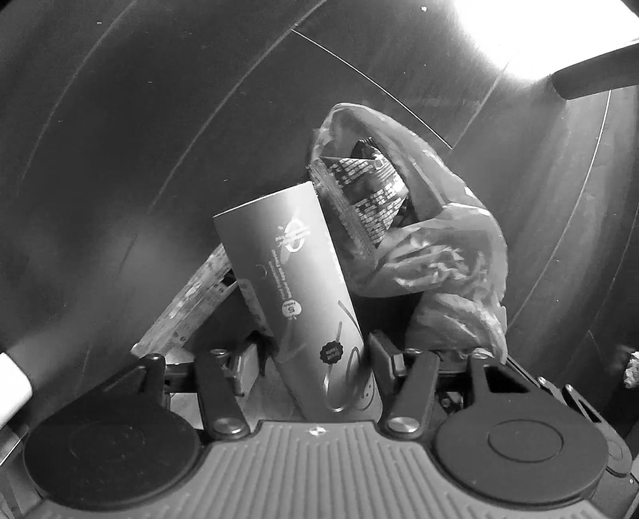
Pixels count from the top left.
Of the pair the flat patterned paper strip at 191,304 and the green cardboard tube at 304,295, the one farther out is the flat patterned paper strip.
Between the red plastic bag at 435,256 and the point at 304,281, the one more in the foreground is the point at 304,281.
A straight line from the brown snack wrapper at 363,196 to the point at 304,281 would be 5.2 centimetres long.
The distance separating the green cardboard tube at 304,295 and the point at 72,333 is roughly 20.6 centimetres.
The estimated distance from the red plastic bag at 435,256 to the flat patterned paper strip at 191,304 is 14.6 centimetres.
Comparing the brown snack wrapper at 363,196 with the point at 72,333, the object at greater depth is the point at 72,333.
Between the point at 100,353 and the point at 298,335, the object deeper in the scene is the point at 100,353.
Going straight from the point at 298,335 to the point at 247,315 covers 8.1 centimetres.
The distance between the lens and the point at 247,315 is 18.2 centimetres.
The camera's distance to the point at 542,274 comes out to 20.8 centimetres.
